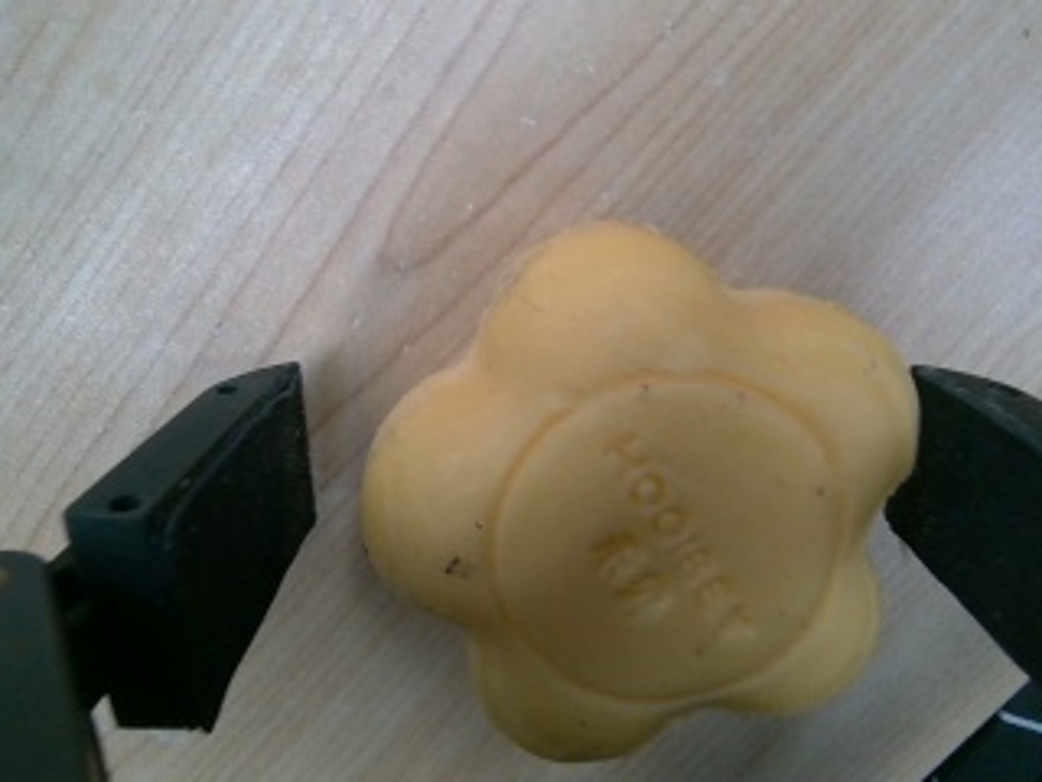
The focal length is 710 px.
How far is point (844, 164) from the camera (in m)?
0.099
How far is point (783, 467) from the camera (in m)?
0.073
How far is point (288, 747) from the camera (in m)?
0.117
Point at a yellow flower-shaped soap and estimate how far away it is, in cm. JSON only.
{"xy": [630, 480], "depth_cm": 7.2}
